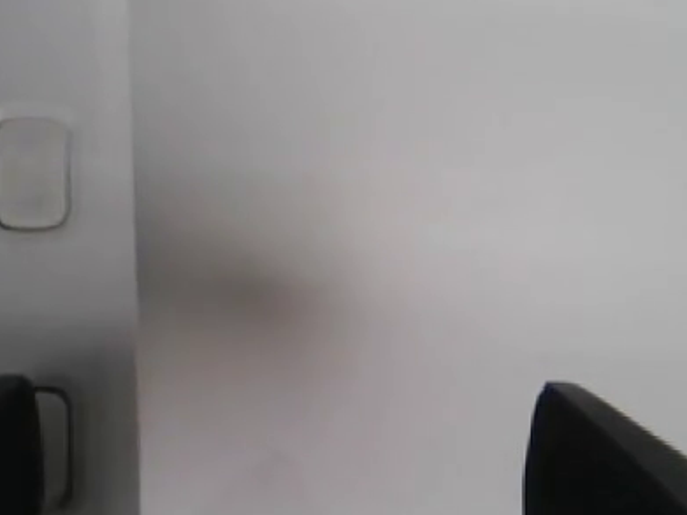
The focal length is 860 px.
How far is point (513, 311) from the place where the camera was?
0.602 feet

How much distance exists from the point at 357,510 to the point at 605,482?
77 millimetres

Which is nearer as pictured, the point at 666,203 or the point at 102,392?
the point at 102,392

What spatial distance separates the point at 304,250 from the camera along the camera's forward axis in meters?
0.173

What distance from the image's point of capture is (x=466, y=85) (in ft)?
0.619

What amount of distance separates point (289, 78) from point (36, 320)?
3.00 inches

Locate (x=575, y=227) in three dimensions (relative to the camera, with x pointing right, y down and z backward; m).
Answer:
(0.049, -0.006, -0.191)

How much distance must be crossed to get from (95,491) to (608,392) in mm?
109

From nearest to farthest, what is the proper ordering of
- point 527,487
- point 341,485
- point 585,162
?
point 527,487, point 341,485, point 585,162

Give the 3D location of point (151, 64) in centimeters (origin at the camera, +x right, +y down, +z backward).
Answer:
(-3.8, -3.8, -17.0)

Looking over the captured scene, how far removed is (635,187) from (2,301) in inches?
5.34

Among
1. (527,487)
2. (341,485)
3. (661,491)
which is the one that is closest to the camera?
(661,491)

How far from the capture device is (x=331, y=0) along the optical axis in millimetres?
183

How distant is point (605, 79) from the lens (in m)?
0.198

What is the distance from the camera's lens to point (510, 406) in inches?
7.09

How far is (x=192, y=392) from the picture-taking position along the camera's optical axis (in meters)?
0.162

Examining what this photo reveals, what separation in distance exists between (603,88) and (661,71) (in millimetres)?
16

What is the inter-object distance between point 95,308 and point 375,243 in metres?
0.065

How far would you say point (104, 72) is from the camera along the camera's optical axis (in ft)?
0.459

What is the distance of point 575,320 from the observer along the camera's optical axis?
187mm

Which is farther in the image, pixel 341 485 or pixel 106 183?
pixel 341 485

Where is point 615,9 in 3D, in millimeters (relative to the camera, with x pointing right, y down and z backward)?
(61, -56, -202)

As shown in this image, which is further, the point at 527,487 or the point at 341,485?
the point at 341,485
